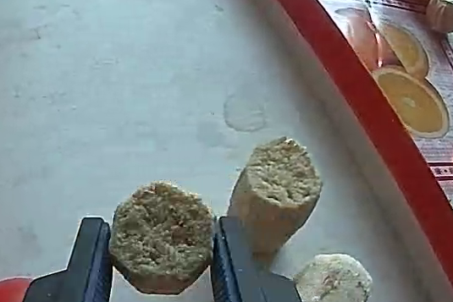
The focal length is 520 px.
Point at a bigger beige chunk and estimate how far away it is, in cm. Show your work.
Position in the image: (276, 194)
Opposite edges: (239, 176), (308, 217)
Apparent span = sqrt((308 - 239)**2 + (217 - 176)**2) = 80 px
Real span ~ 2.6 cm
Distance from the camera = focal length * real span / apparent span = 520 * 2.6 / 80 = 16.9 cm
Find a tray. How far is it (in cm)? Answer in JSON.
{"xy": [59, 34], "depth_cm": 22.8}
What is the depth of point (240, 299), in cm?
9.0
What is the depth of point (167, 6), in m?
0.252
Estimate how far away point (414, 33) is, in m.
0.287
